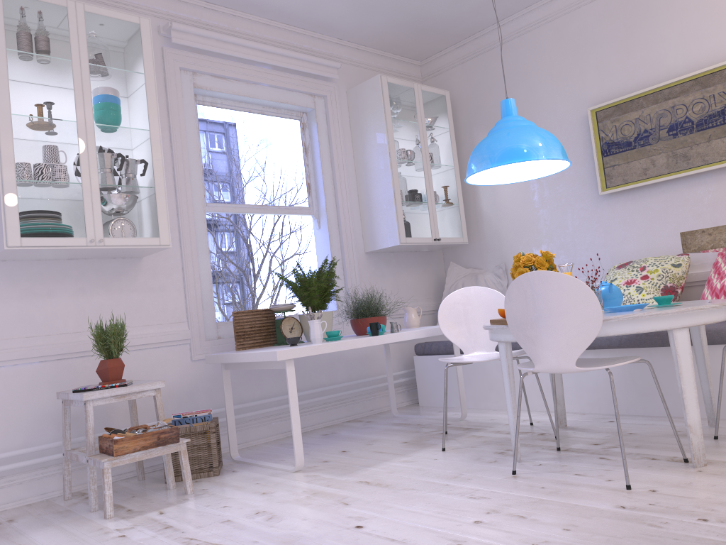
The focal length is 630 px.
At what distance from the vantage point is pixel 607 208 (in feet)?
14.6

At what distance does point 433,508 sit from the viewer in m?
2.35

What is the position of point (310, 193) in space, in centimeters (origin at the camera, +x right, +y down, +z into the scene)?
(-40, -61, 486)

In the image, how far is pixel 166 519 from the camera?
8.54 ft

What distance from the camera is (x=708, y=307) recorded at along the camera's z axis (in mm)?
2532

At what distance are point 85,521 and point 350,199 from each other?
9.72 ft

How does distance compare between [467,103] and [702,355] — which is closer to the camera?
[702,355]

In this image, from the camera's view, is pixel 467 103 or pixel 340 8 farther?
pixel 467 103

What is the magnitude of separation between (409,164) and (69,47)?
2496mm

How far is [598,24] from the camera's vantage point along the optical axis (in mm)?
4466

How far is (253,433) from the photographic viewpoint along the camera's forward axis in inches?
161

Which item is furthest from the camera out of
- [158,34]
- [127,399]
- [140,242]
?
[158,34]

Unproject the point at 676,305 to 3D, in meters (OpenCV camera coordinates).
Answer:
(1.42, 0.15, 2.84)

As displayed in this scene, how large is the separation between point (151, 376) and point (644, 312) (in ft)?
8.81

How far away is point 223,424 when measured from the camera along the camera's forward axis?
3.97 m

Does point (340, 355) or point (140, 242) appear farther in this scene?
point (340, 355)

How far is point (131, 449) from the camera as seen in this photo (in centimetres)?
279

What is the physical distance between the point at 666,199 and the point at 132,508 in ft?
12.0

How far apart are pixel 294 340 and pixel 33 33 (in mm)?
2025

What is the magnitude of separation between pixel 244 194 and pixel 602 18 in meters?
2.82

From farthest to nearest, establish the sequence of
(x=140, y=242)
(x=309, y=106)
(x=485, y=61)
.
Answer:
(x=485, y=61) > (x=309, y=106) > (x=140, y=242)

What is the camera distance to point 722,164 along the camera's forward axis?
384 cm

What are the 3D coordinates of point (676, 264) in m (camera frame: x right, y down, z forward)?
(1.95, -0.05, 3.91)
